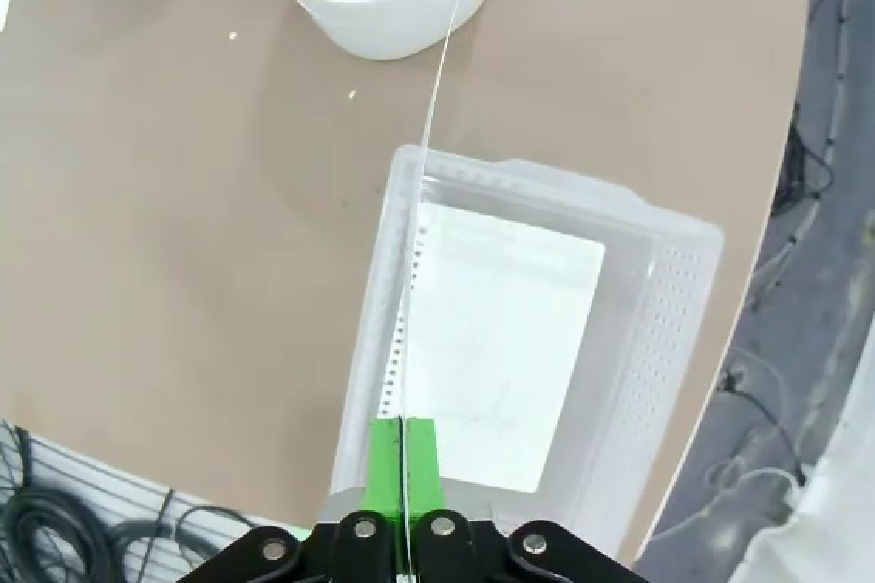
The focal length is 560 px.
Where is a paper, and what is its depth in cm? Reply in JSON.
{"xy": [504, 289], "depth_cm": 41.1}
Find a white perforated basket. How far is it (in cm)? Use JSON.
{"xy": [662, 252], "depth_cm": 40.2}
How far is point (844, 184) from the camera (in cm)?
126.0
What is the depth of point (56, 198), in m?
0.39
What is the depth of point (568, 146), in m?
0.39
